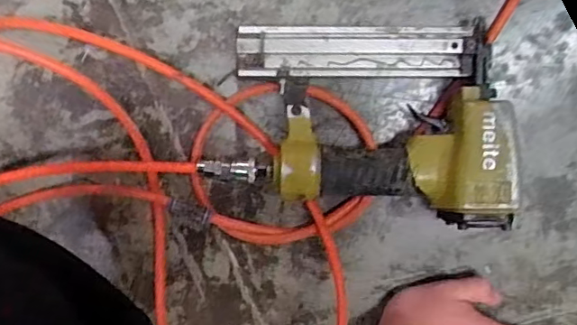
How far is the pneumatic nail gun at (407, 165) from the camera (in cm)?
47.1
